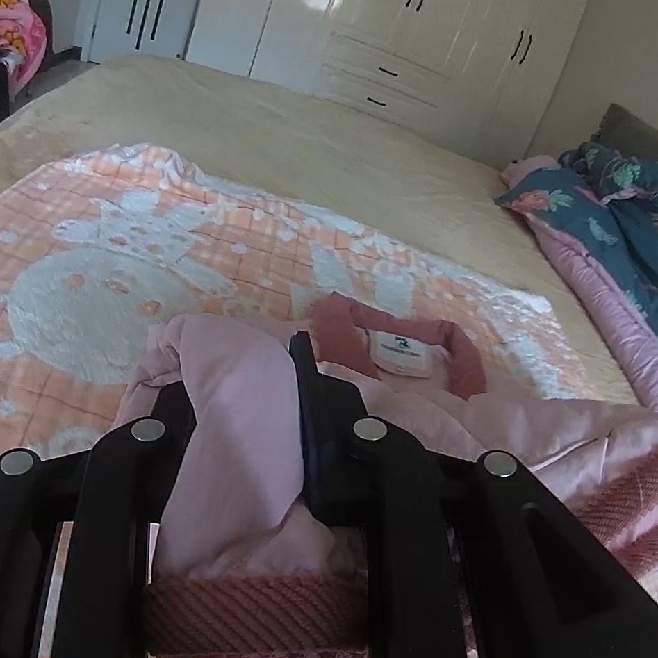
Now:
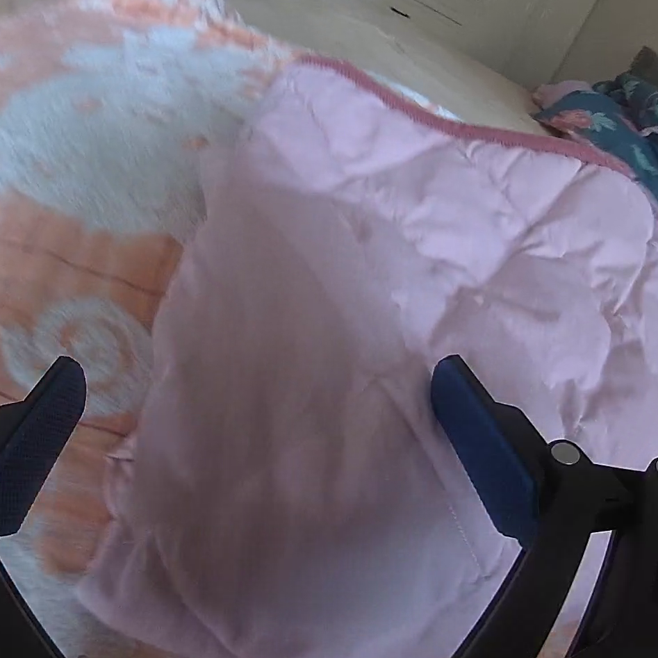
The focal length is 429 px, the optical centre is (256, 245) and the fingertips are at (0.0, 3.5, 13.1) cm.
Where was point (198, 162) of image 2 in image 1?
[152, 324]
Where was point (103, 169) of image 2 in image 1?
[85, 336]
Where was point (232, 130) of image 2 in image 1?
[180, 292]
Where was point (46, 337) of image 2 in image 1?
[54, 449]
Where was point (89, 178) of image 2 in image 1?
[77, 343]
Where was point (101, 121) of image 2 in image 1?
[83, 295]
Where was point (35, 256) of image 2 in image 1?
[45, 400]
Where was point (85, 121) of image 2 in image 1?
[72, 296]
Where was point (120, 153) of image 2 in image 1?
[97, 321]
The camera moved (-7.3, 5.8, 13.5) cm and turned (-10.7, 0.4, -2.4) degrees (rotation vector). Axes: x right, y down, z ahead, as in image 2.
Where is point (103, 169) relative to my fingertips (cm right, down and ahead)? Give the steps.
Same point in image 1: (85, 336)
Lens distortion: too large to triangulate
Depth by eye ≈ 26.8 cm
Right of the camera ≈ -10.1 cm
Down from the camera ≈ -5.0 cm
From the fingertips = (right, down, depth) - fingertips = (-10.1, -5.0, 26.8) - (0.0, 3.5, 13.1) = (-10.1, -8.5, 13.7) cm
Between the fingers? no
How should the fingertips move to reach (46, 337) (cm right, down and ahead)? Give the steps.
Same point in image 1: (54, 449)
Lens distortion: too large to triangulate
Depth by eye ≈ 17.9 cm
Right of the camera ≈ -9.8 cm
Down from the camera ≈ 4.3 cm
From the fingertips = (right, down, depth) - fingertips = (-9.8, 4.3, 17.9) - (0.0, 3.5, 13.1) = (-9.8, 0.8, 4.8) cm
Between the fingers? no
